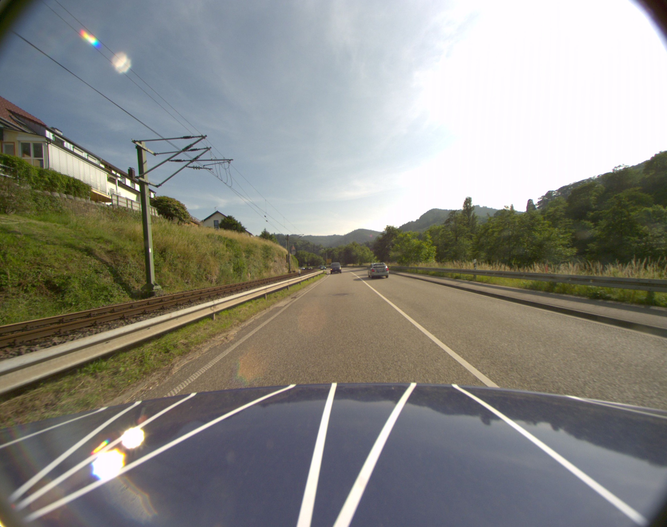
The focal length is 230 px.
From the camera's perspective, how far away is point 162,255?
14122 mm

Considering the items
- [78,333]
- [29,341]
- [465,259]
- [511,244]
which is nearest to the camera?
[29,341]

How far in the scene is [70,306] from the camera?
8184 mm

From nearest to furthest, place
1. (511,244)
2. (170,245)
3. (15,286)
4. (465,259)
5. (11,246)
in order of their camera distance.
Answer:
1. (15,286)
2. (11,246)
3. (170,245)
4. (511,244)
5. (465,259)

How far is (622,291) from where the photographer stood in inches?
253

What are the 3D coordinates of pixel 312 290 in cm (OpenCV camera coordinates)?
(-155, 162, 1586)

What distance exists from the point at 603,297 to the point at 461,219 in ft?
169

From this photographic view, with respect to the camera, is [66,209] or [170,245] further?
[66,209]

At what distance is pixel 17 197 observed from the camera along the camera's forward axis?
1134 cm

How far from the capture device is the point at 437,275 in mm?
18884

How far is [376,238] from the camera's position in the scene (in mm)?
52299

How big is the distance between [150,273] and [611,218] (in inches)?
3218

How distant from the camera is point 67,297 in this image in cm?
847

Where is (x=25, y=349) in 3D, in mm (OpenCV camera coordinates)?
(-5313, 1427, 4027)

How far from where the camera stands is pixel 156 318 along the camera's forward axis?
6242 mm

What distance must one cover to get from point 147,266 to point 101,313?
4478mm

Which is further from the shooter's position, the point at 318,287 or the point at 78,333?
the point at 318,287

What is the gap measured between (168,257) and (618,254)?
79.0 meters

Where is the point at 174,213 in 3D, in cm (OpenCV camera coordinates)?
(-1847, -603, 2701)

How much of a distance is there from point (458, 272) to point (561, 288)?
24.5 feet

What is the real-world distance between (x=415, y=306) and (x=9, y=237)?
1593 centimetres

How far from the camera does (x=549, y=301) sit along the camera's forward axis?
7.49 meters

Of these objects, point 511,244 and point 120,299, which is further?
point 511,244
